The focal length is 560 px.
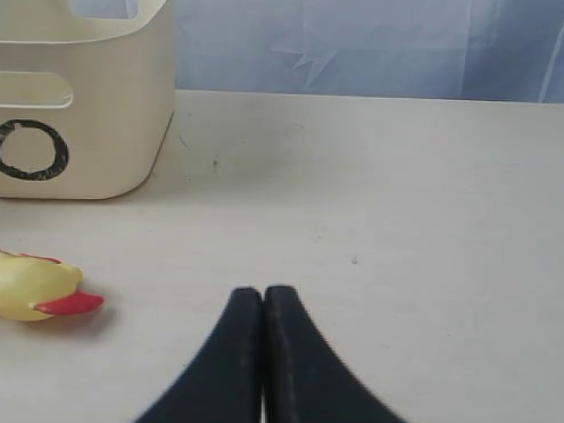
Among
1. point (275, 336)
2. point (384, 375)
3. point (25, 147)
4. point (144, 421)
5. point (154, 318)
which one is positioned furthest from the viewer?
point (25, 147)

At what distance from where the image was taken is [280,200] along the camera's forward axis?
1.614 ft

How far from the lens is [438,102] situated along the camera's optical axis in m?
0.672

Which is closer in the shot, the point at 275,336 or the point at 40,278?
the point at 275,336

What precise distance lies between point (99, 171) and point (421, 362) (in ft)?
0.951

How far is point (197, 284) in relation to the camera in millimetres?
402

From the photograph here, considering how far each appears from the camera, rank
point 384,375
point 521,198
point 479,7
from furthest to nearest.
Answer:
point 479,7 → point 521,198 → point 384,375

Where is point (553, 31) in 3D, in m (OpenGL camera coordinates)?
(0.370, 0.247, -0.771)

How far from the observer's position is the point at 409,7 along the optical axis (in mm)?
744

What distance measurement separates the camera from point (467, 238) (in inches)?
18.02

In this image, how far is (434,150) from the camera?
57.5cm

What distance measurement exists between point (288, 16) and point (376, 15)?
0.119 meters

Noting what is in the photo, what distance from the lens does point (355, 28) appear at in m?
0.757

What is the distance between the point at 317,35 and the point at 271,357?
72.2 centimetres

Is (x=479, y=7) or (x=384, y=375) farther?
(x=479, y=7)

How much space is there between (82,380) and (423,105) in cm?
49.1

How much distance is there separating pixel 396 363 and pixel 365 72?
52.8cm

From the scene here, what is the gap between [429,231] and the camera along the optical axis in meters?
0.463

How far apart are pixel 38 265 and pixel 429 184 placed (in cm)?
34.0

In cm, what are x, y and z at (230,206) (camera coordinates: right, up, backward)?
(-4.5, 0.4, -48.3)

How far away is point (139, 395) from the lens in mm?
327

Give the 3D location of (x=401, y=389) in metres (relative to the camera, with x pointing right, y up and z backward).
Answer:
(0.070, -0.103, -0.338)
